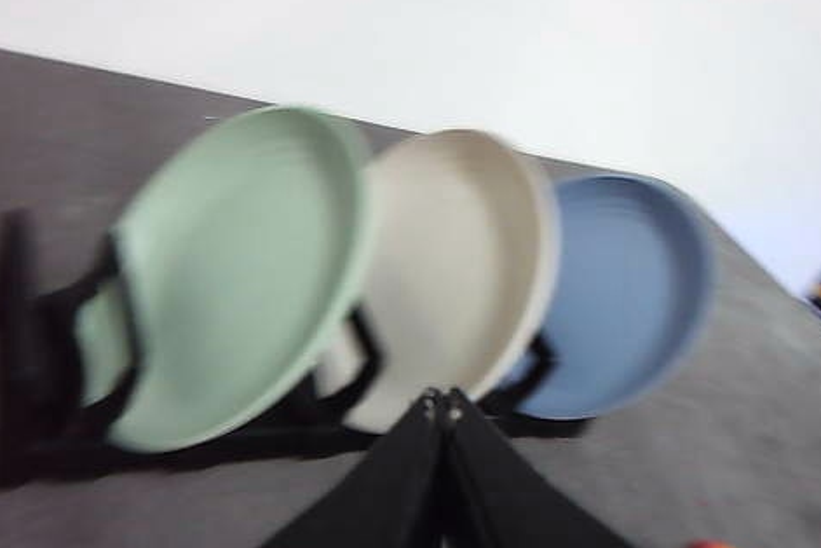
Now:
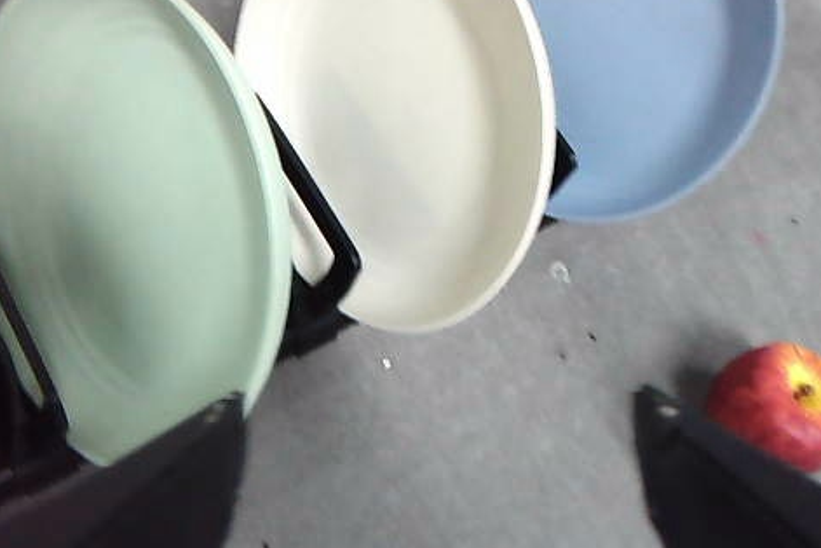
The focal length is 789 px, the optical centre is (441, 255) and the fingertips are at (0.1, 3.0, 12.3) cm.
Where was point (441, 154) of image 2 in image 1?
[460, 308]
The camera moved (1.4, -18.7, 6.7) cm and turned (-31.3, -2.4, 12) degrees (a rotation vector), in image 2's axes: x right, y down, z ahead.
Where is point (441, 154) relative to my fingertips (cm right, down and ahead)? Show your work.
Match in image 1: (460, 308)
Lens distortion: small
With the camera's turn undone = (460, 308) rotated by (31.3, 2.4, -12) degrees = (460, -162)
Shift in y = -162 - 154 = -316 px
Pixels from centre = -162 - 255 = -417 px
Depth = (focal length × move down - pixels from centre × move ahead) / shift = (789 × (-18.7) - (-417) × 6.7) / (-316) = (-14754.3 - (-2793.9)) / (-316) = -11960.4 / (-316) = 37.8 cm
Right of the camera = (x - centre x) × depth / focal length = (441 - 441) × 37.8 / 789 = 0.0 cm
Down from the camera = (y - centre y) × depth / focal length = (154 - 255) × 37.8 / 789 = -4.8 cm
Offset = (right, down, depth) - fingertips = (0.0, -4.8, 37.8) - (0.1, 3.0, 12.3) = (-0.1, -7.8, 25.5) cm
Would closing now pinch that exact spot? no
